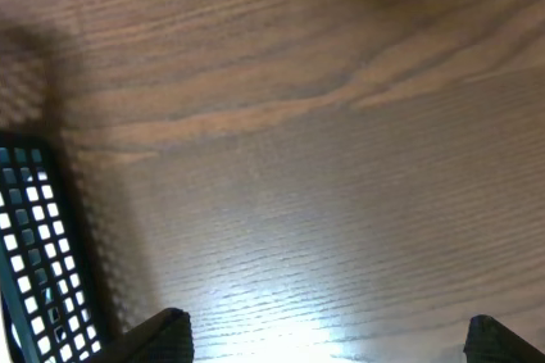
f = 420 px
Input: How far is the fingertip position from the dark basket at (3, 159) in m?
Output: around 0.238 m
